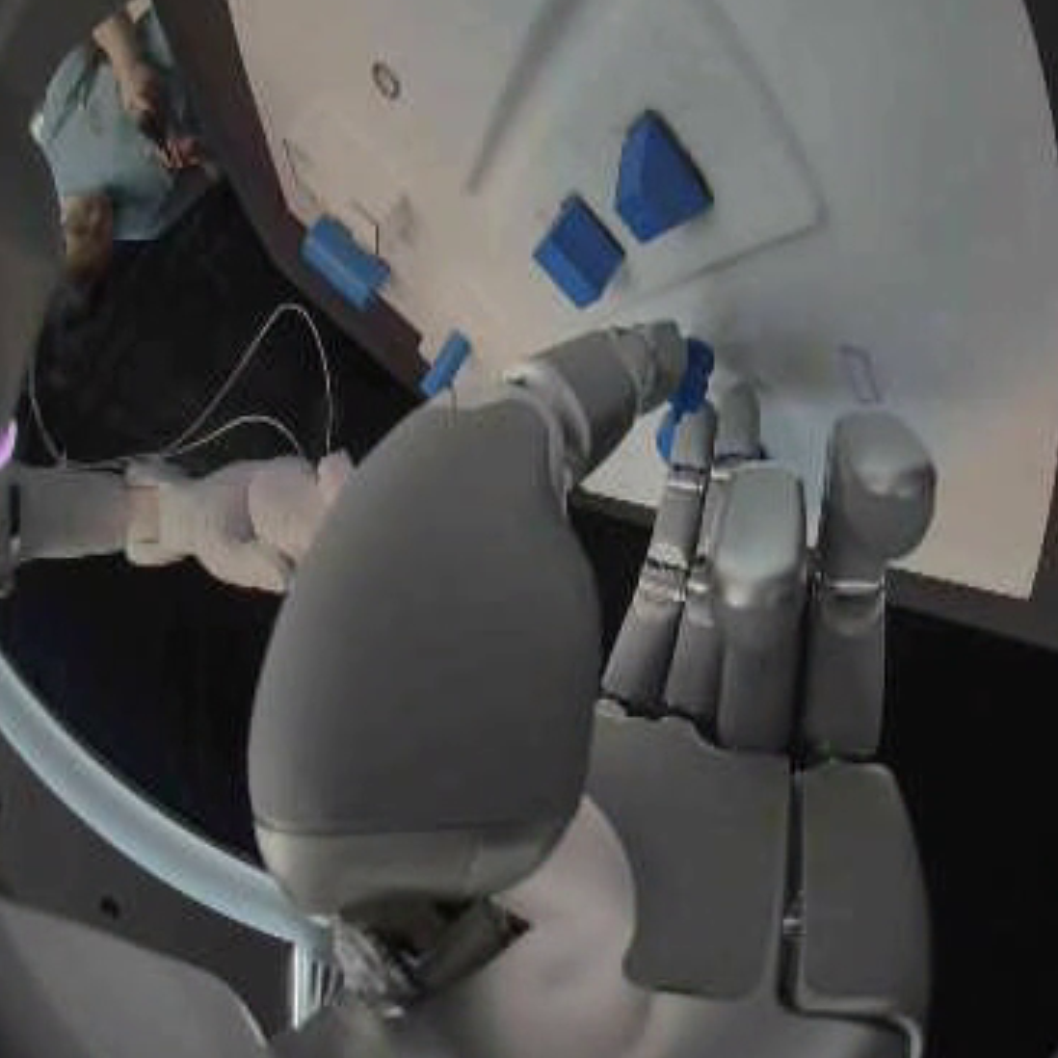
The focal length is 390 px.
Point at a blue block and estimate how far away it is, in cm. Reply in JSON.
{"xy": [660, 183], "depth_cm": 7.9}
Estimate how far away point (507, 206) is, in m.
0.139
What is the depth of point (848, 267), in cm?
8.1
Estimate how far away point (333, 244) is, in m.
0.231
